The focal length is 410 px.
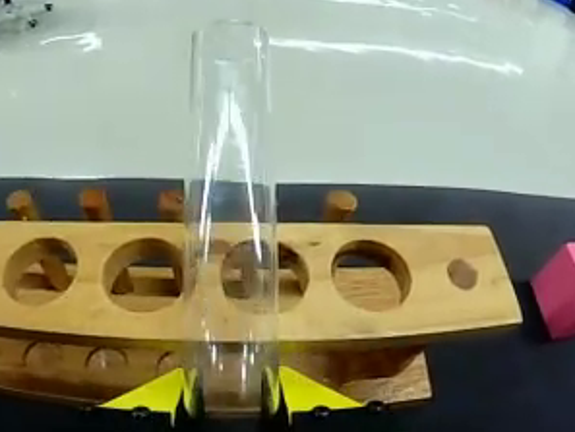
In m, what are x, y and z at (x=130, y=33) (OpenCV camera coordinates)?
(-0.894, -1.079, 2.107)

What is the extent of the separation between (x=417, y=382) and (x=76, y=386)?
14.2 centimetres

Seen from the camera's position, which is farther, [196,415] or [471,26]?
[471,26]

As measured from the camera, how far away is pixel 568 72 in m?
2.717

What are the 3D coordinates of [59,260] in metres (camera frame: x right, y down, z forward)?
(-0.066, 0.013, 0.105)

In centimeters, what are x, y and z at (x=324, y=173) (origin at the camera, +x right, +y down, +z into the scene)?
(13.5, -15.5, 148.5)

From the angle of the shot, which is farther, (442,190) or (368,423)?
(442,190)

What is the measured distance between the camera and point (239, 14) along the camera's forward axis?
94.18 inches

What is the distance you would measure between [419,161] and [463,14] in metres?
2.316

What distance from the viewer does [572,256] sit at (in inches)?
7.18

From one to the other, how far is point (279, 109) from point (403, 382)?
5.434 ft

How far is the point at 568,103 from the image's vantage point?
2.305 metres

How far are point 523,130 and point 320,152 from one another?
4.053 feet

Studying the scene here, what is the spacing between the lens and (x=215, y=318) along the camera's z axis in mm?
87

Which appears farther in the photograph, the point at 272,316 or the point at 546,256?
the point at 546,256

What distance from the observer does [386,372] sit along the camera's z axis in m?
0.159

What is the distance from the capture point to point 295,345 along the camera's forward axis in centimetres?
9.0

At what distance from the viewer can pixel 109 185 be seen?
22.3 cm

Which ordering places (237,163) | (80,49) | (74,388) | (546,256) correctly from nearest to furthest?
(237,163)
(74,388)
(546,256)
(80,49)

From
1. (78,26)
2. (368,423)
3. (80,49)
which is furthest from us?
(78,26)

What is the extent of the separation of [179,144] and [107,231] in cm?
146.8

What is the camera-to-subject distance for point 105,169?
4.466 feet

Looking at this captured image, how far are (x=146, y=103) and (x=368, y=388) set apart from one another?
1.713 meters
